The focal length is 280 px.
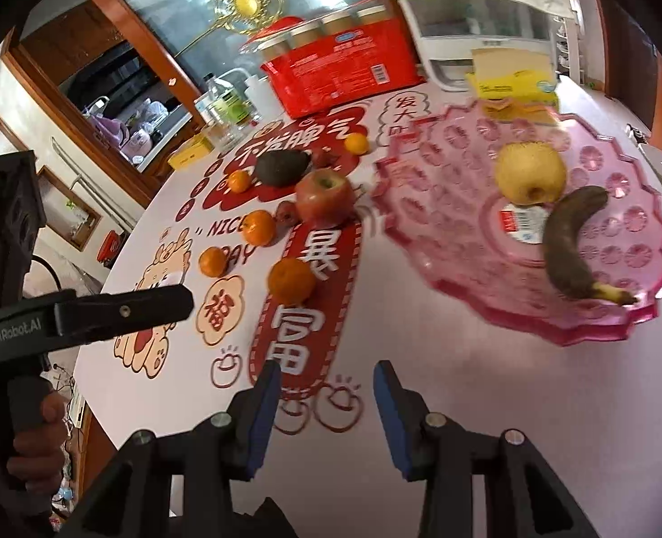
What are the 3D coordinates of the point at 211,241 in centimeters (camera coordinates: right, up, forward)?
(-18.5, 4.6, 39.9)

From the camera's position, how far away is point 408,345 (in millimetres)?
203

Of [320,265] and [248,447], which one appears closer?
[248,447]

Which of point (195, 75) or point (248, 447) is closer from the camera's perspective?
point (248, 447)

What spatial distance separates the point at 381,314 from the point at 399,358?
4.2 cm

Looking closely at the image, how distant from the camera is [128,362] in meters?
0.342

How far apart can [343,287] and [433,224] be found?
0.329 ft

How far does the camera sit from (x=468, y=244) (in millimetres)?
209

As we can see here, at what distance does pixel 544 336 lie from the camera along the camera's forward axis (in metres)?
0.106

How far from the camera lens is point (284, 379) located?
22.7cm

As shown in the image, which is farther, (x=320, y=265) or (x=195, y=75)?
(x=195, y=75)

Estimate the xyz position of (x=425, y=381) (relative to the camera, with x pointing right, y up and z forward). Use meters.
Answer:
(0.070, -0.081, 0.182)

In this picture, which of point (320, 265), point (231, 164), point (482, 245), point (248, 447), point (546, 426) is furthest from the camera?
point (231, 164)

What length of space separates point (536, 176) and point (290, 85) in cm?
47.6

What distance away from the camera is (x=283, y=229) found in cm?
33.9

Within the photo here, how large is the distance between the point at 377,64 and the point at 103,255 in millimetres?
1622

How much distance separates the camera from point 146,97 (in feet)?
5.112

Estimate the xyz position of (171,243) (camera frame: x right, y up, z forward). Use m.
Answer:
(-0.309, 0.056, 0.470)

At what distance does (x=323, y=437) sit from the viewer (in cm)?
18.6

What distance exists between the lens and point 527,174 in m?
0.183

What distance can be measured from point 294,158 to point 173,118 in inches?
67.39

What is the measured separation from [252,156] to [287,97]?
14.8 cm

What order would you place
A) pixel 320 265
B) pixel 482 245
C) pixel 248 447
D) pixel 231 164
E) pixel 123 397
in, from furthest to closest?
pixel 231 164 > pixel 123 397 > pixel 320 265 > pixel 482 245 > pixel 248 447
